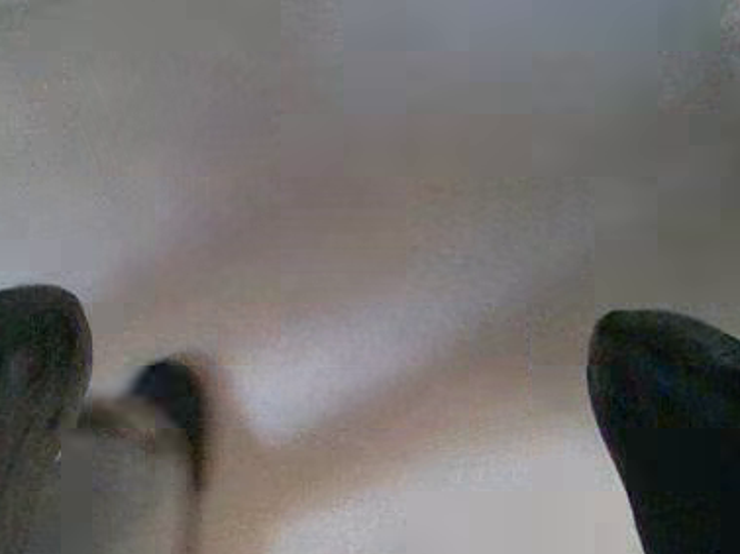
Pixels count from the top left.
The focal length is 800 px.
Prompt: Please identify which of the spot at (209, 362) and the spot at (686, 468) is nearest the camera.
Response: spot at (686, 468)

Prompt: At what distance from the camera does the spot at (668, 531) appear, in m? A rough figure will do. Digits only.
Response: 0.09

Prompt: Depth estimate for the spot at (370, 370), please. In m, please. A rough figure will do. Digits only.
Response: 0.63

